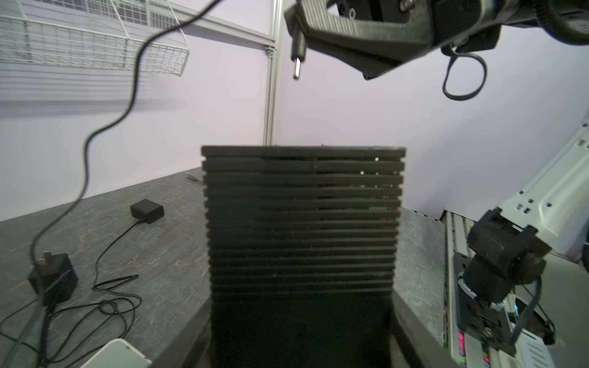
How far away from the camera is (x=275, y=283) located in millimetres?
70

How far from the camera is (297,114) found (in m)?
0.85

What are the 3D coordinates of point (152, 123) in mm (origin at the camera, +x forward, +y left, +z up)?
(560, 394, 145)

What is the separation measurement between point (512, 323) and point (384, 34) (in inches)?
18.94

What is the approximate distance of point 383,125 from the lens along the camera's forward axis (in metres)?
0.69

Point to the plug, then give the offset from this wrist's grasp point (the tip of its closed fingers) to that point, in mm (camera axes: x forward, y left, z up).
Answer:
(297, 47), offset (17, 0, 117)

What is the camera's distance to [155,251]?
36.7 centimetres

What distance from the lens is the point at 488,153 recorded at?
0.57 metres

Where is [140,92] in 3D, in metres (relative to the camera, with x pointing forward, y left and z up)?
(0.520, 0.396, 0.208)

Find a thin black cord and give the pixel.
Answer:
(86, 152)

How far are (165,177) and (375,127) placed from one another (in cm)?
66.9

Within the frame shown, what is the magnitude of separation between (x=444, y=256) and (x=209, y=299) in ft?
1.79

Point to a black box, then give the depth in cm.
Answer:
[303, 223], 6.8 cm

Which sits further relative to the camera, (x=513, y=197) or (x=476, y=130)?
(x=476, y=130)

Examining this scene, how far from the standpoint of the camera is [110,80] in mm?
469

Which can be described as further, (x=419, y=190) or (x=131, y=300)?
(x=419, y=190)

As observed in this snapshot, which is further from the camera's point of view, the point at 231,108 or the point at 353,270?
the point at 231,108

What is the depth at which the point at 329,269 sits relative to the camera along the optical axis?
71 millimetres

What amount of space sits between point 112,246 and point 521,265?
0.65 meters

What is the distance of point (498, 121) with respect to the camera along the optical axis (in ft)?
1.79
